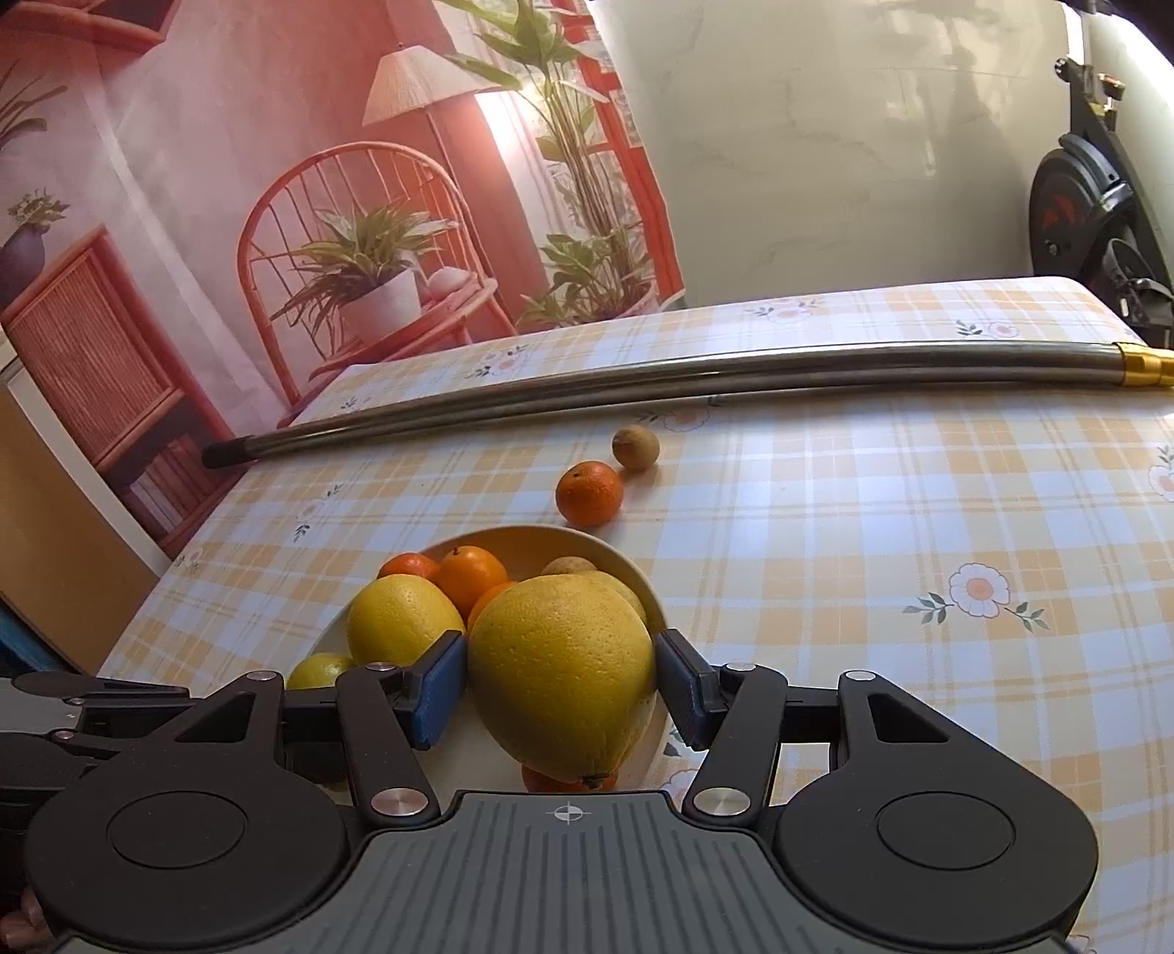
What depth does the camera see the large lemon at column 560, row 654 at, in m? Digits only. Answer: 0.117
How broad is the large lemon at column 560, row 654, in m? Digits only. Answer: 0.043
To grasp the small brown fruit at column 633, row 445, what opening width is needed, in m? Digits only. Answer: 0.029
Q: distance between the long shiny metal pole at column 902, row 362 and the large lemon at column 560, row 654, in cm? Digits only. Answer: 30.4
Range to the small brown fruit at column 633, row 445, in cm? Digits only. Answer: 31.8
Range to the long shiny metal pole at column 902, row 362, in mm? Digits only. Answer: 290
